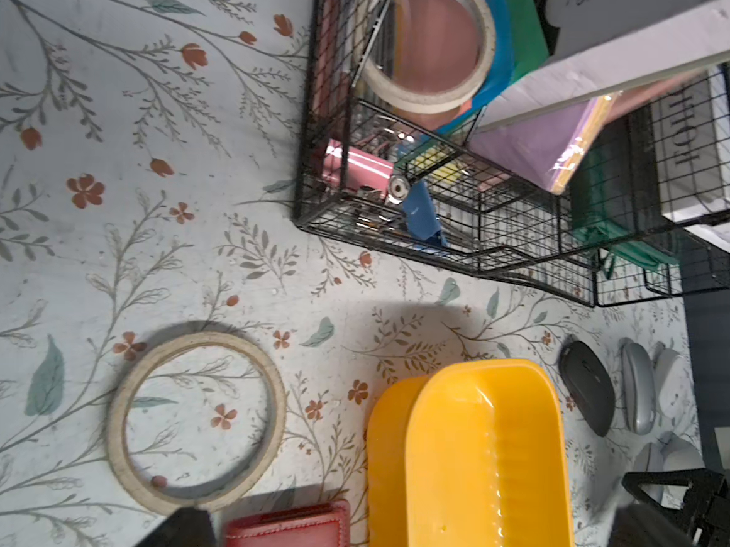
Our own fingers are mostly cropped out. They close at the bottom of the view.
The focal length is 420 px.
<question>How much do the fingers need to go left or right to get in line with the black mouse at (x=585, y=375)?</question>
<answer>right 19.5 centimetres</answer>
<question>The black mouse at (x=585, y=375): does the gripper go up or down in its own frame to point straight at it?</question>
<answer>down</answer>
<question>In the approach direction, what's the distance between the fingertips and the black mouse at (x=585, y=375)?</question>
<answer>30.6 centimetres</answer>
